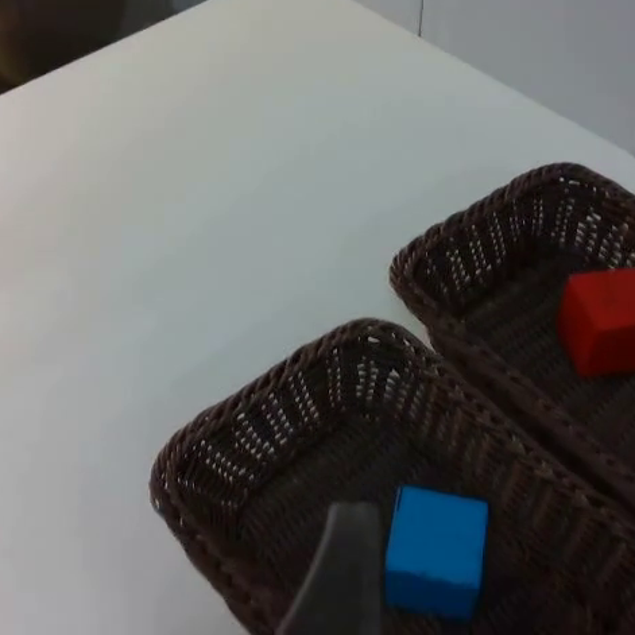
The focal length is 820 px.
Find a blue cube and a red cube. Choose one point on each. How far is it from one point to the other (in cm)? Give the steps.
Blue cube: at (433, 564), depth ~ 43.4 cm
Red cube: at (614, 318), depth ~ 52.2 cm
Difference across the image ~ 18.2 cm
Depth difference = 52.2 - 43.4 = 8.8 cm
Straight-line distance = sqrt(difference across the image**2 + depth difference**2) = sqrt(18.2**2 + 8.8**2) = 20.2 cm
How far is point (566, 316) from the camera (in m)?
0.559
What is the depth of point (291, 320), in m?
0.625
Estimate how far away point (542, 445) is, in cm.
49.5
